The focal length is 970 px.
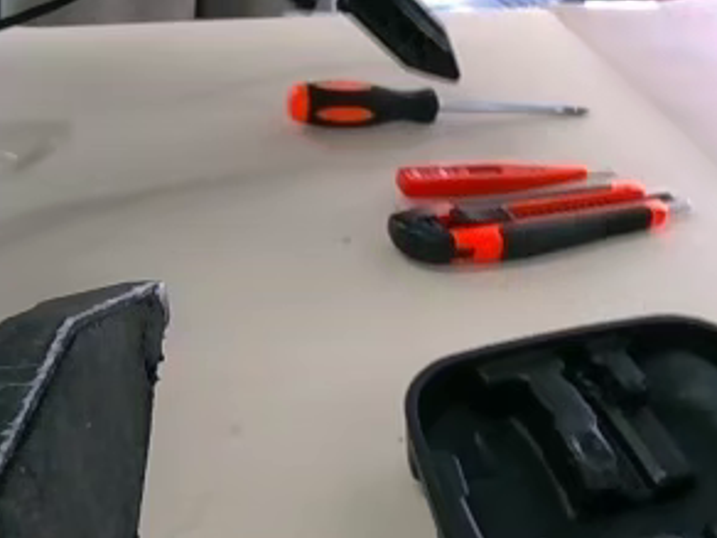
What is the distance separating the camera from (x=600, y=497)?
30.3 cm

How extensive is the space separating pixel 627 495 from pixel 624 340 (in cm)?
6.7

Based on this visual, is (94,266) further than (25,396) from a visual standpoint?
Yes

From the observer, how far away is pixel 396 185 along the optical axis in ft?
1.55

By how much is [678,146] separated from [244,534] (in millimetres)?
322

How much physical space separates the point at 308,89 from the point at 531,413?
0.792 ft

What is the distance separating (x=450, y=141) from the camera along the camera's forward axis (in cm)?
50.1

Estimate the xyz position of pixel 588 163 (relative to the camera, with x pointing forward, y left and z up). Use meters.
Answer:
(0.483, -0.116, 0.053)

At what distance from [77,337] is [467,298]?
0.34 meters

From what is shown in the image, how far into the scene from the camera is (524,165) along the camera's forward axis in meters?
0.46

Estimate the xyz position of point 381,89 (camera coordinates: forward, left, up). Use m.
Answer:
(0.513, -0.013, 0.094)

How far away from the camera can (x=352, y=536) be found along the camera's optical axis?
303mm

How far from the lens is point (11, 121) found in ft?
1.65

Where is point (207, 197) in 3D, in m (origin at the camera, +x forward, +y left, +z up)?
(0.459, 0.070, 0.033)

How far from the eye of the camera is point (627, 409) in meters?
0.34

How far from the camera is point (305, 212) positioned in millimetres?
454

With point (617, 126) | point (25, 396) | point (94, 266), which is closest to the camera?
point (25, 396)

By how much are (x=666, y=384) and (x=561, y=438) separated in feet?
0.19

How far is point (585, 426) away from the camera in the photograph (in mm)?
320

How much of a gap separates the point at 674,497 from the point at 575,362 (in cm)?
6.2

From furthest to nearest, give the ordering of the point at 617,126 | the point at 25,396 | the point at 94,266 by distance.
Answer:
the point at 617,126
the point at 94,266
the point at 25,396

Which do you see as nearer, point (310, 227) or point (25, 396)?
point (25, 396)
